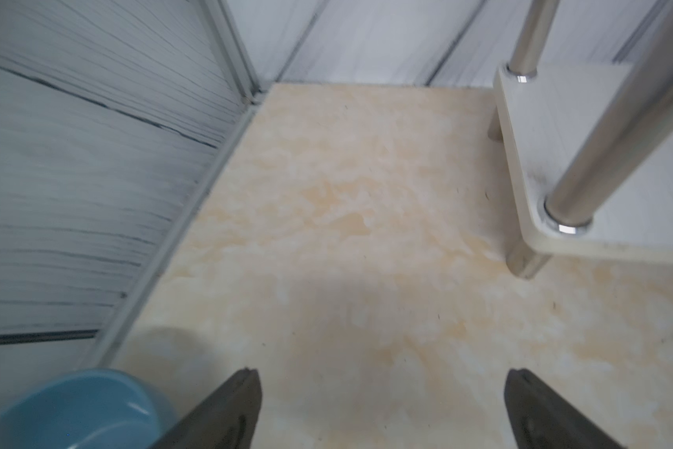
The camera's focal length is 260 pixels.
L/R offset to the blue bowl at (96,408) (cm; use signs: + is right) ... -16
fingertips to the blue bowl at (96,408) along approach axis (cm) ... 3
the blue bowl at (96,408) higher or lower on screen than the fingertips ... lower
